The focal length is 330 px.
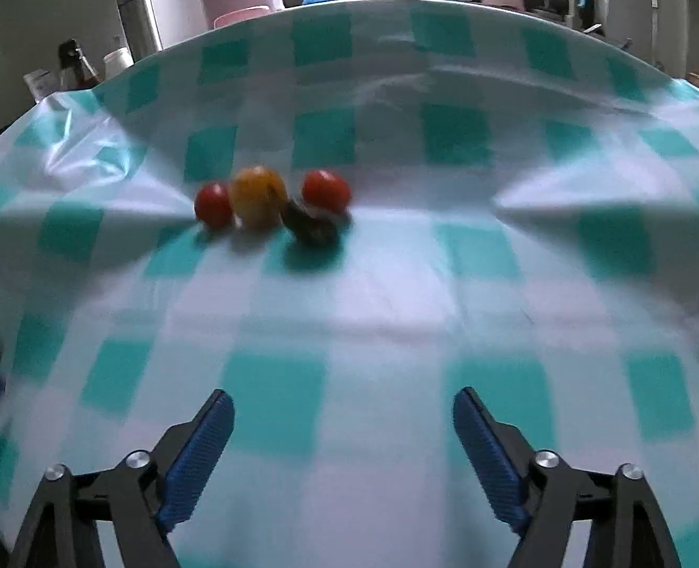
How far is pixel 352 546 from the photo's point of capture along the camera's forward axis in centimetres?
9.7

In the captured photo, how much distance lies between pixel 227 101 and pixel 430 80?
194 millimetres

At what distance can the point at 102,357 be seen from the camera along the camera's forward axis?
0.567ft

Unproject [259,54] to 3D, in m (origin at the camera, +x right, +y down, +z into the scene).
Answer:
(-0.089, -0.235, 0.259)

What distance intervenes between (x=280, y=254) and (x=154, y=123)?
24.3 cm

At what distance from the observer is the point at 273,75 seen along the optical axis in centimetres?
26.2

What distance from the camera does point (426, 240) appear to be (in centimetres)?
21.5

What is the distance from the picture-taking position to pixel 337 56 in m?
0.25

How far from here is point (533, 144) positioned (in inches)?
9.12

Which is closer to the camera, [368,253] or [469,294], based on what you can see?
[469,294]

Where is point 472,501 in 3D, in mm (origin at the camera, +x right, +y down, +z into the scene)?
(51, 88, 104)

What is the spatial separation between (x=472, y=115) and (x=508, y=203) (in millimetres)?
84

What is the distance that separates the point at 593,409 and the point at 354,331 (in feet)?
0.45

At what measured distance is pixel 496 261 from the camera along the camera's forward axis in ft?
0.64

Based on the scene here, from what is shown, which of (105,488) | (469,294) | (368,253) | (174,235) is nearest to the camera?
(105,488)

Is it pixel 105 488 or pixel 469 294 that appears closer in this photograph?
pixel 105 488

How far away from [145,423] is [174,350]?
4.8 centimetres

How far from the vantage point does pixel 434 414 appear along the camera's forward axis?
5.27 inches

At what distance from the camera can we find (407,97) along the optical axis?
243mm

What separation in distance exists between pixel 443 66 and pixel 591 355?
25.6 centimetres

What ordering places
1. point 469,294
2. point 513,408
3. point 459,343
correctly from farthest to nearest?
point 469,294, point 459,343, point 513,408

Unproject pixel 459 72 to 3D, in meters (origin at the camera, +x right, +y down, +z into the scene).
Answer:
(0.098, -0.190, 0.233)

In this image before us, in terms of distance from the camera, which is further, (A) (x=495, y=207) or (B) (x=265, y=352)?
(A) (x=495, y=207)
